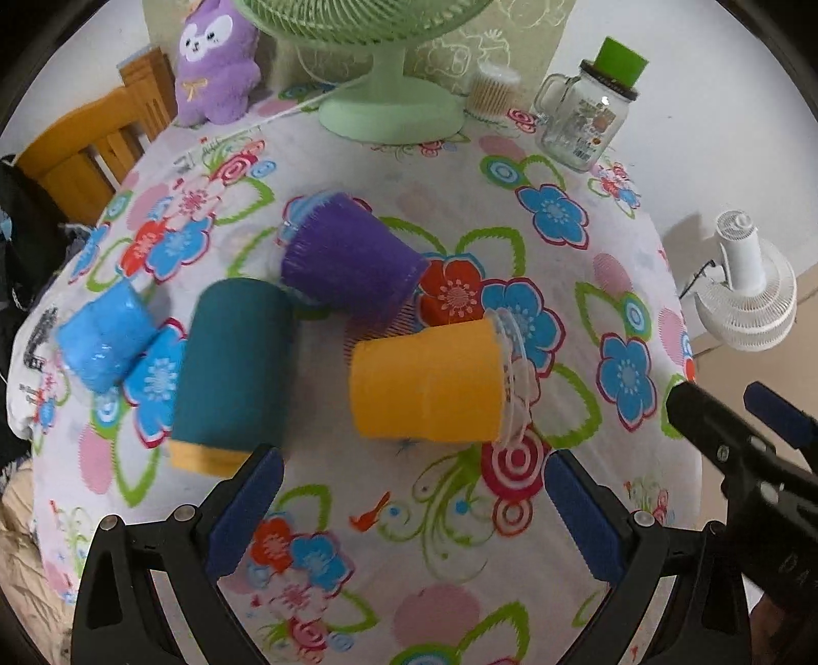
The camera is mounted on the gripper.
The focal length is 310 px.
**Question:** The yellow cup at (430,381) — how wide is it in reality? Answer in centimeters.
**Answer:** 5.9 cm wide.

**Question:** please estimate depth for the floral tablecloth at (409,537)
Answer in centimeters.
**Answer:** Maybe 17.1 cm.

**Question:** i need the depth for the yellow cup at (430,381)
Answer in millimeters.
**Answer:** I'd say 142 mm.

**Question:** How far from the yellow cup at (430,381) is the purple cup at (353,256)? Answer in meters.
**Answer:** Close to 0.078 m.

